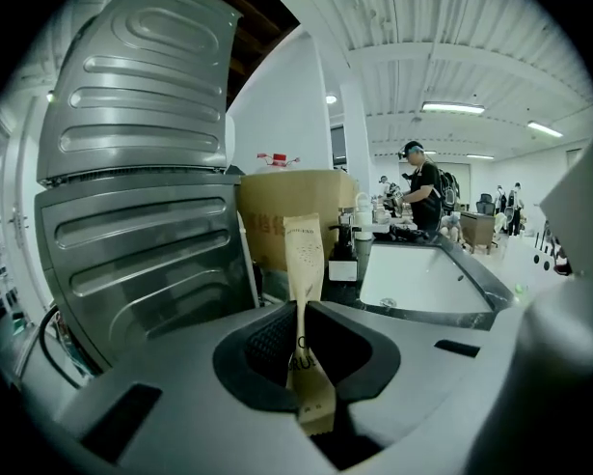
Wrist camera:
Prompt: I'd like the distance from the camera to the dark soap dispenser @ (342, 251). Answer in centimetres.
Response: It's about 33.6 centimetres away.

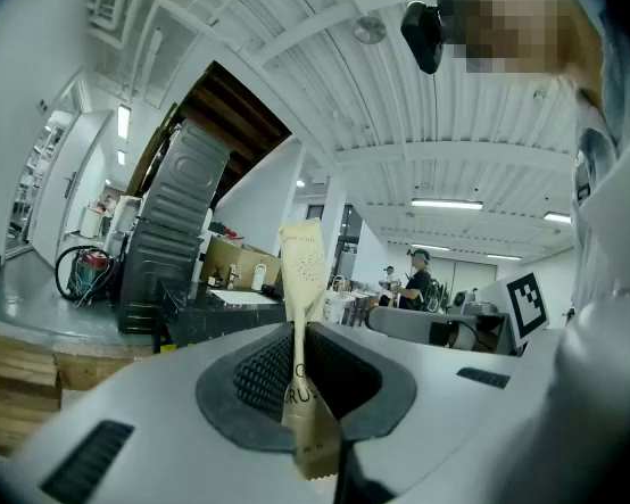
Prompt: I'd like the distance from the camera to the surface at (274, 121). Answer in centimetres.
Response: It's about 183.7 centimetres away.

